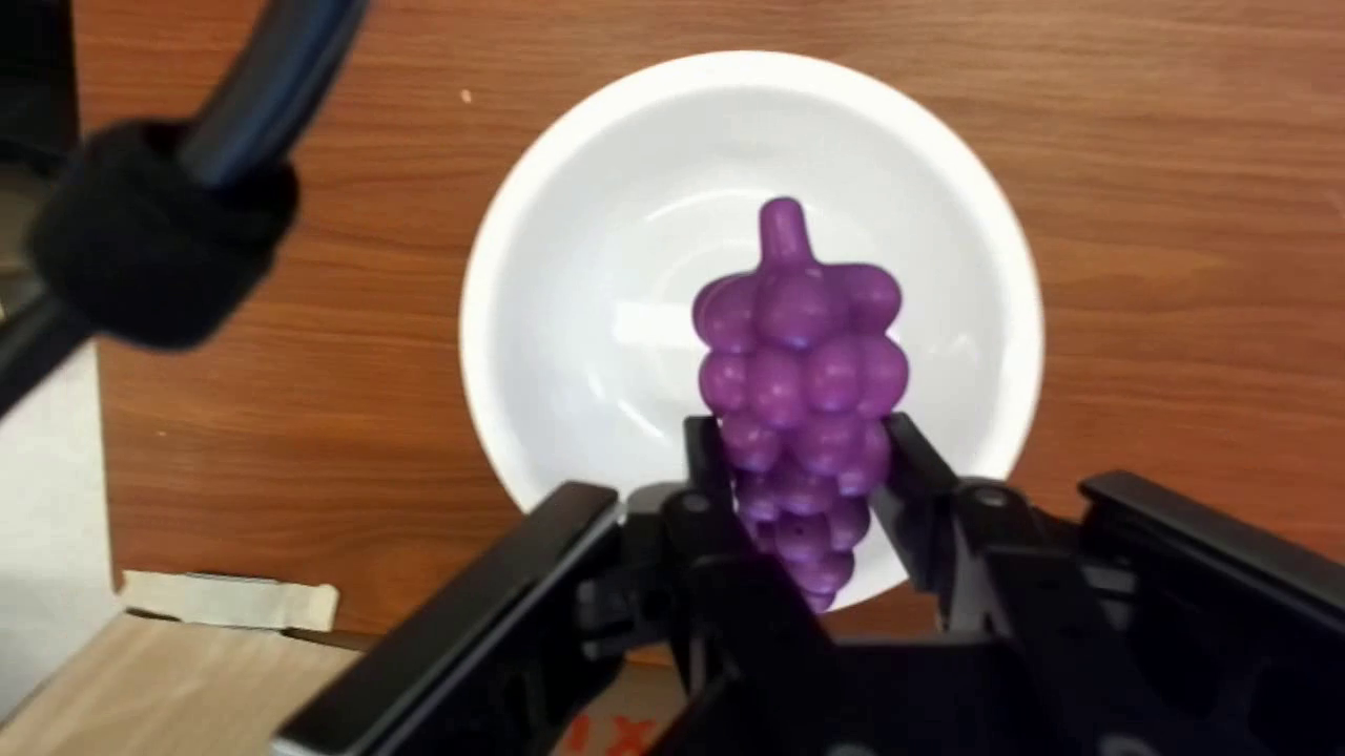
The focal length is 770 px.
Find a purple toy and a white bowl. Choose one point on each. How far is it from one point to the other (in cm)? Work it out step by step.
Purple toy: at (805, 369), depth ≈ 15.0 cm
White bowl: at (726, 129), depth ≈ 29.4 cm
Offset in the image plane ≈ 9.4 cm
Depth offset = 29.4 − 15.0 = 14.4 cm
Distance = √(offset in the image plane² + depth offset²) = √(9.4² + 14.4²) = 17.2 cm
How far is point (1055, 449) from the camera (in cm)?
35.6
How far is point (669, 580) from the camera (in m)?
0.110
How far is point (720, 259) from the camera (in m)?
0.346
